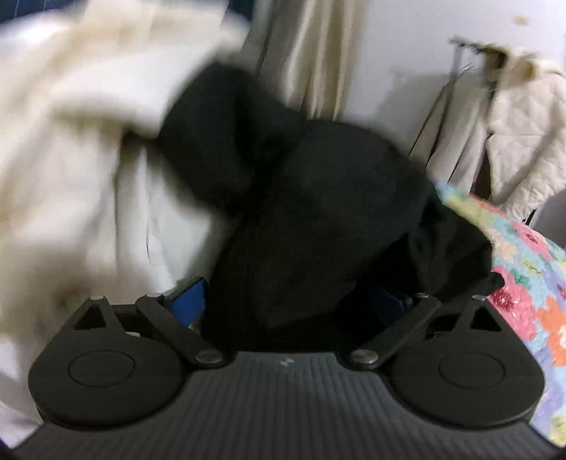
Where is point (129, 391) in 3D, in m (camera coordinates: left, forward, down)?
(0.036, 0.042, 0.038)

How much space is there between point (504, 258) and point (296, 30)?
899 millimetres

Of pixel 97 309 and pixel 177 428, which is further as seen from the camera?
pixel 97 309

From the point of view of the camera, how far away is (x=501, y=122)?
0.65 meters

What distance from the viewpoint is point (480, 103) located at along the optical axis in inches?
26.12

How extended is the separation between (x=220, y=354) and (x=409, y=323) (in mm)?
59

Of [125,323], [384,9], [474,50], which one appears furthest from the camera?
[384,9]

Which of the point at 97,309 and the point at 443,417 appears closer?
the point at 443,417

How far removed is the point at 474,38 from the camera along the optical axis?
705 millimetres

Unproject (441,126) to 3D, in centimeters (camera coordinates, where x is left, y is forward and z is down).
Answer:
(-58.6, 83.9, -36.5)

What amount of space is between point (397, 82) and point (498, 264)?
1.20 m

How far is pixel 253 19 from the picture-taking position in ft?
2.68

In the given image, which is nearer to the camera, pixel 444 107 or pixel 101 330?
pixel 101 330

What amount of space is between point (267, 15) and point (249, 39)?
124 mm

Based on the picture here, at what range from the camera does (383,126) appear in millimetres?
1324

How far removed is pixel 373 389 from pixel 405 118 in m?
1.46

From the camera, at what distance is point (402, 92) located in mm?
1184

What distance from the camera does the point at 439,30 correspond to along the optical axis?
2.961ft

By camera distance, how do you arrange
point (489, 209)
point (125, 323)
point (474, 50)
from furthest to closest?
1. point (474, 50)
2. point (489, 209)
3. point (125, 323)

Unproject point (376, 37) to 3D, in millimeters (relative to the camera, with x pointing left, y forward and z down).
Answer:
(-473, 1107, -992)

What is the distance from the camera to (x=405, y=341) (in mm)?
66

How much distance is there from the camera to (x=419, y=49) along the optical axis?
1.02 meters
